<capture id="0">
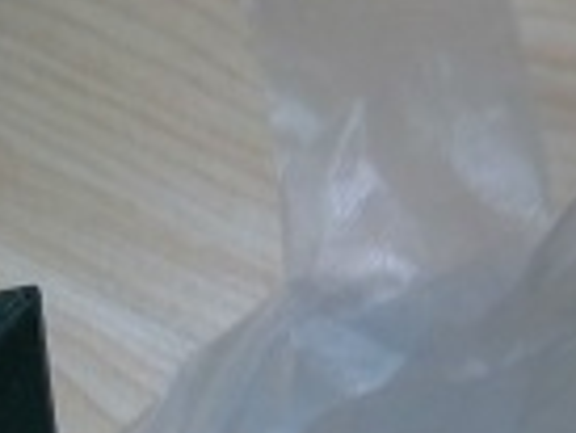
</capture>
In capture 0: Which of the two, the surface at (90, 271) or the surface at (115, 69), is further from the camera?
The surface at (115, 69).

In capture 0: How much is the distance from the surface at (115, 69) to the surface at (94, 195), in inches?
About 1.5 inches.

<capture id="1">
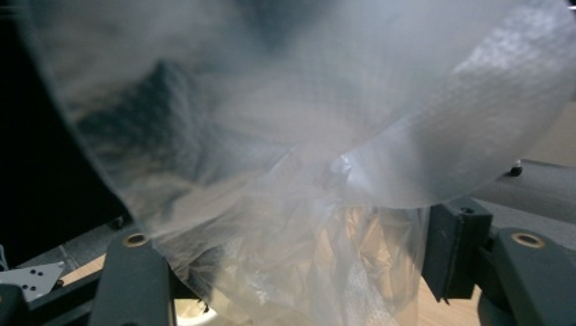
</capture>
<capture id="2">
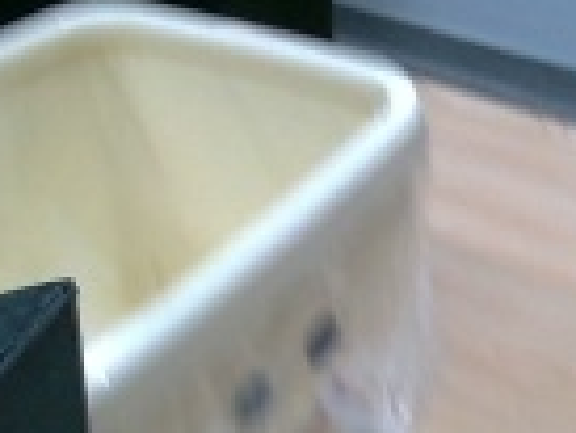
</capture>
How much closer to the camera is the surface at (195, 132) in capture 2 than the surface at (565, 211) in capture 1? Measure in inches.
40.9 inches.

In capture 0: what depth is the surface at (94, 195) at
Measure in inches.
About 8.1 inches.

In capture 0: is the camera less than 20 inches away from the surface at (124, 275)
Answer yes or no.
Yes.

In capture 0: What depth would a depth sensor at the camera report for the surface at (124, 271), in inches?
About 7.5 inches.

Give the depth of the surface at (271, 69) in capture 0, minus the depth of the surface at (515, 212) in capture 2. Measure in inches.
-10.1 inches.

